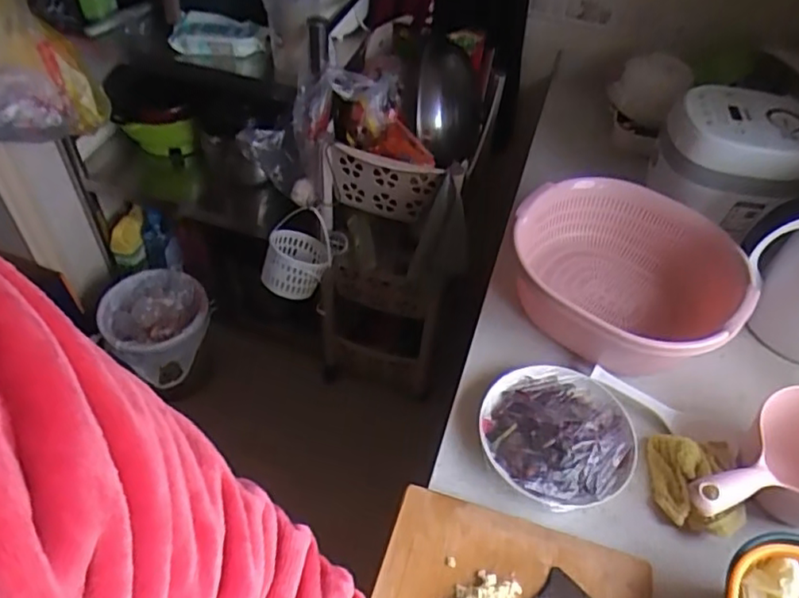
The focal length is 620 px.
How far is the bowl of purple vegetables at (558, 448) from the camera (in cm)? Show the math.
Opposite edges: (479, 437), (637, 437)
Physical size ~ 18.7 cm
Apparent size = 637 - 479 = 158 px
Distance from the camera = focal length * physical size / apparent size = 620 * 18.7 / 158 = 73.4 cm
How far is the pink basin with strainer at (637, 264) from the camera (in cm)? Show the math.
Opposite edges: (516, 278), (760, 278)
Physical size ~ 31.2 cm
Apparent size = 760 - 516 = 244 px
Distance from the camera = focal length * physical size / apparent size = 620 * 31.2 / 244 = 79.3 cm
